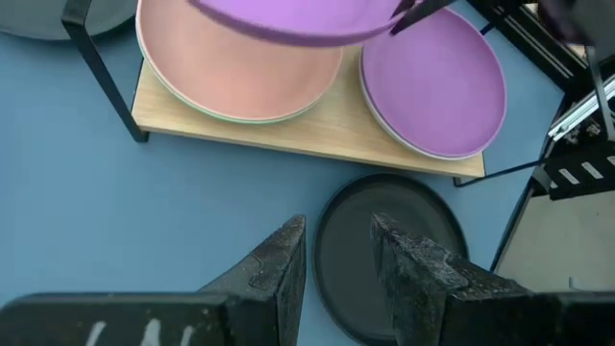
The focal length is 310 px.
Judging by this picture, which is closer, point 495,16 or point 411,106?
point 411,106

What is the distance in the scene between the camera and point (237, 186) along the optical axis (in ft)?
1.125

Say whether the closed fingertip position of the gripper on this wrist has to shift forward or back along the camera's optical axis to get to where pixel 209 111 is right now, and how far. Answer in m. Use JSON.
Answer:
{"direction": "forward", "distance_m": 0.164}

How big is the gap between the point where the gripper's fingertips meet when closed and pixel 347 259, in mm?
257

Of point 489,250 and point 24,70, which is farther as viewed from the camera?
point 489,250

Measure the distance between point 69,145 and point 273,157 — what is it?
20.3 cm

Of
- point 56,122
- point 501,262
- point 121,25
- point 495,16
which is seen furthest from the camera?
point 495,16

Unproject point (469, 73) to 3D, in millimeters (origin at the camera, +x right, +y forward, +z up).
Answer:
(206, 399, 132)

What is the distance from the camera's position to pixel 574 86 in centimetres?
55.4

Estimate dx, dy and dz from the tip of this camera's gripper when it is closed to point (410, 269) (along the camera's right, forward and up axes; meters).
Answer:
(0.014, -0.036, -0.003)

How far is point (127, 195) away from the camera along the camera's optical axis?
0.308 meters

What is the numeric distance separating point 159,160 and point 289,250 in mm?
294

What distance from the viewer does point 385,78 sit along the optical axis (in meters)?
0.362

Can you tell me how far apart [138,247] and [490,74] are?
1.484 feet

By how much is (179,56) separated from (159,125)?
0.226 feet

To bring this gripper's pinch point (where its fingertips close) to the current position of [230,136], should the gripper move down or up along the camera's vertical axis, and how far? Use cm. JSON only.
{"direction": "up", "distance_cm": 5.8}

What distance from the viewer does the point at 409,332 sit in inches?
2.96

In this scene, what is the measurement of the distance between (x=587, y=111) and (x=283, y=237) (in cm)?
62.4

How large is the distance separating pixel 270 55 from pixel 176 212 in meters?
0.191

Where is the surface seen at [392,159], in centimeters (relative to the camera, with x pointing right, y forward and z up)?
(9.6, 36.3, 1.9)

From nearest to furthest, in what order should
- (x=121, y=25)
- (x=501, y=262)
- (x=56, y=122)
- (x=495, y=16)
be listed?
(x=56, y=122) < (x=121, y=25) < (x=501, y=262) < (x=495, y=16)

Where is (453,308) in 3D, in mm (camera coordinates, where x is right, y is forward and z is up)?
(26, 56, -24)

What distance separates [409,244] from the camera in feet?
0.259

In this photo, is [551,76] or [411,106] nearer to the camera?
[411,106]

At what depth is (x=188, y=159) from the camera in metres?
0.334

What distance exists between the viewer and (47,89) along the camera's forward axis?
309 mm

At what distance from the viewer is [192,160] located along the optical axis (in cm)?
33.6
